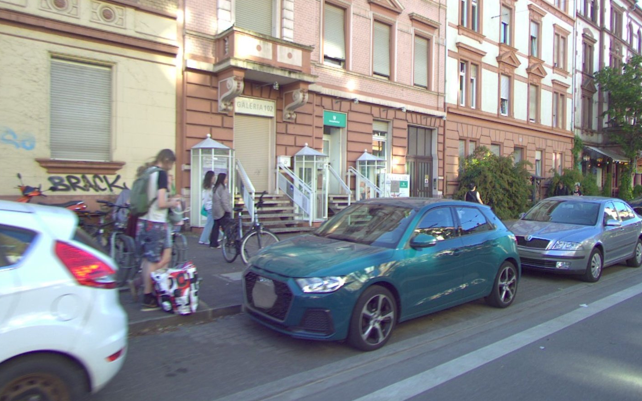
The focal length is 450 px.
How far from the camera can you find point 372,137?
16.7 m

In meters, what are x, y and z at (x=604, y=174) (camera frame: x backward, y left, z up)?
(-31.33, -20.04, 1.75)

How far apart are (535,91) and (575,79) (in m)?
5.25

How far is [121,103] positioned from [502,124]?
1838cm

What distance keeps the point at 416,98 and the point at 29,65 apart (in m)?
13.5

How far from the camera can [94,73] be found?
1084 centimetres

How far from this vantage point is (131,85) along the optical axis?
11183mm

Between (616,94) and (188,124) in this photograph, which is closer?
(188,124)

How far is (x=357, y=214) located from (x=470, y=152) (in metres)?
16.9

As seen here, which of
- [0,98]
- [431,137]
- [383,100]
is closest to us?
[0,98]

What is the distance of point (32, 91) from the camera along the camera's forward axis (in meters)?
9.89

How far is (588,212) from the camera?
10.1 metres

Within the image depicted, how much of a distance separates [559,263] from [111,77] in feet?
34.5

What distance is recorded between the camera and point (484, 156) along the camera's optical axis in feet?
70.7

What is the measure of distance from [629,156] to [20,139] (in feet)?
110

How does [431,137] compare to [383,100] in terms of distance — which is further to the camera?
[431,137]

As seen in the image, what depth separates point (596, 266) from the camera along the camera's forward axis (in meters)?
7.70

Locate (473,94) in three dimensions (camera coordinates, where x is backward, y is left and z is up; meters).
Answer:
(-21.61, -7.42, 4.97)

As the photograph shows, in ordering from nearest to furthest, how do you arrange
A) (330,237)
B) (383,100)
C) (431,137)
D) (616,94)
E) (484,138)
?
(330,237) → (383,100) → (431,137) → (484,138) → (616,94)

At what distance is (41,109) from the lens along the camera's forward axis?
32.8 feet

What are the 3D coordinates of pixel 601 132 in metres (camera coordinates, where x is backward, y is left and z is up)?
(-31.31, -19.83, 4.64)

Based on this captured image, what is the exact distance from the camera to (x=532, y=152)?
24828mm

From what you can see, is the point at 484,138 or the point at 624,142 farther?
the point at 624,142
